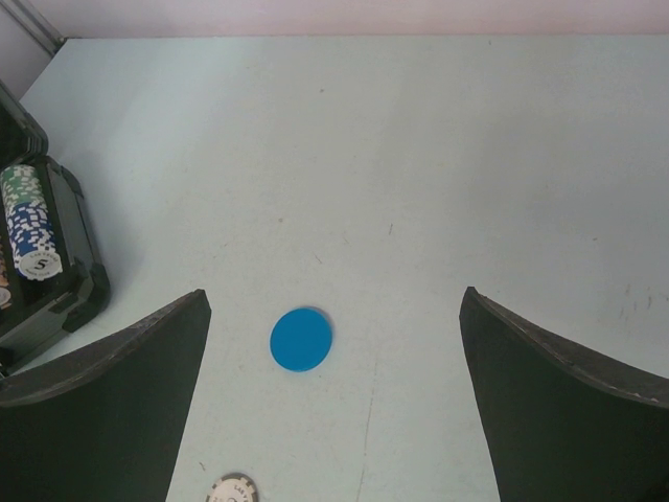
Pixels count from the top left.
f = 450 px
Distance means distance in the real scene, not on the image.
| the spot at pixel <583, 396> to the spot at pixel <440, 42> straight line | 46 cm |
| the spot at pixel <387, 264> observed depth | 37 cm |
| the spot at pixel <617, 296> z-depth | 30 cm |
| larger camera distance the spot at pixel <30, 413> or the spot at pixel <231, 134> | the spot at pixel <231, 134> |
